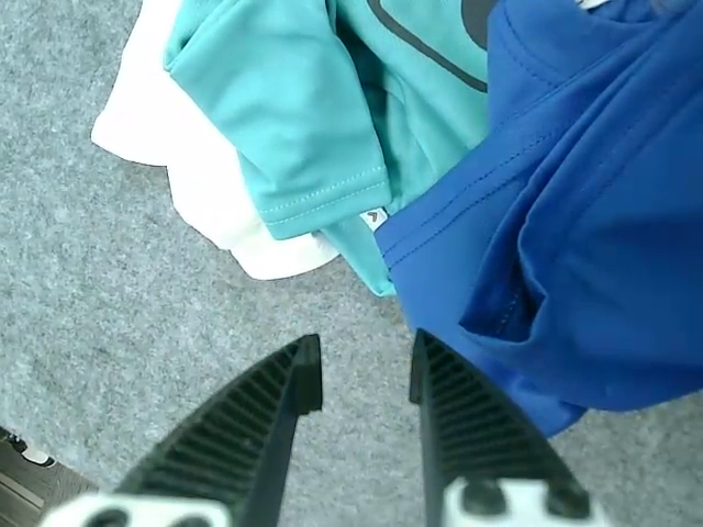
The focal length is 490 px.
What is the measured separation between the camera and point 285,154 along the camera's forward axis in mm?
200

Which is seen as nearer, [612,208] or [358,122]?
[612,208]

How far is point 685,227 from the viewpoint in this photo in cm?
15.7

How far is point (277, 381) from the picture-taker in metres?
0.111

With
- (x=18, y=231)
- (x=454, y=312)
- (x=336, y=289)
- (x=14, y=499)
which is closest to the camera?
(x=454, y=312)

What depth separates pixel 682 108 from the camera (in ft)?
0.485

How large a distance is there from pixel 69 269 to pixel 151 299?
0.052 metres

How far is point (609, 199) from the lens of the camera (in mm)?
163

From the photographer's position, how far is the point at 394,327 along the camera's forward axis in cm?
24.2

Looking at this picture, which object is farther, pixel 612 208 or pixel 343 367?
pixel 343 367

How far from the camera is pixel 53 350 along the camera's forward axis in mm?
286

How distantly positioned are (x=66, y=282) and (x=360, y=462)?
0.624ft

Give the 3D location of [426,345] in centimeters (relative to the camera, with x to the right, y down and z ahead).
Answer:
(2.0, 2.1, 12.7)

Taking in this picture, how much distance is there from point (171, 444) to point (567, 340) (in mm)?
133

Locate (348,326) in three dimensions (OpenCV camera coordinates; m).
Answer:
(-0.001, 0.031, 0.247)

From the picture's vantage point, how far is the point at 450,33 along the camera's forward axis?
18.8 cm

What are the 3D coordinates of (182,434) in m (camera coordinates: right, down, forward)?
(-0.031, 0.032, 0.093)

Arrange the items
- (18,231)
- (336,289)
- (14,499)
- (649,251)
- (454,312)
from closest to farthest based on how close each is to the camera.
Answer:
(649,251)
(454,312)
(336,289)
(18,231)
(14,499)

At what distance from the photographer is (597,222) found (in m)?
0.166

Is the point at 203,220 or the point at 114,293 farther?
the point at 114,293

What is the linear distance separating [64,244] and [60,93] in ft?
0.269

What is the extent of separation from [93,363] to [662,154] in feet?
0.943

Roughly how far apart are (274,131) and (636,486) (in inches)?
8.70
